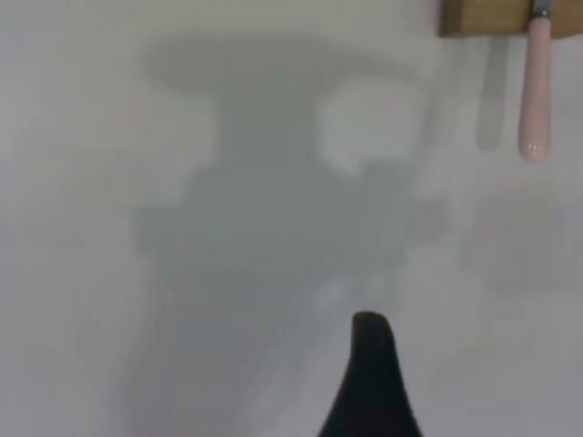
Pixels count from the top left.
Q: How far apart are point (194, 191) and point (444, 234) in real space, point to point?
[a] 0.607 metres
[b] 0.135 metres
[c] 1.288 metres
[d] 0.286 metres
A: [b]
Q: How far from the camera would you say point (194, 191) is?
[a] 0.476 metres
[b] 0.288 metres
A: [b]
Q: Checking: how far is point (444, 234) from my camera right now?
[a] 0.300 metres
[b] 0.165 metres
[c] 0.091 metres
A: [a]
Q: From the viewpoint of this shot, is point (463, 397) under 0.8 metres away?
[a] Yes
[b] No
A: [a]
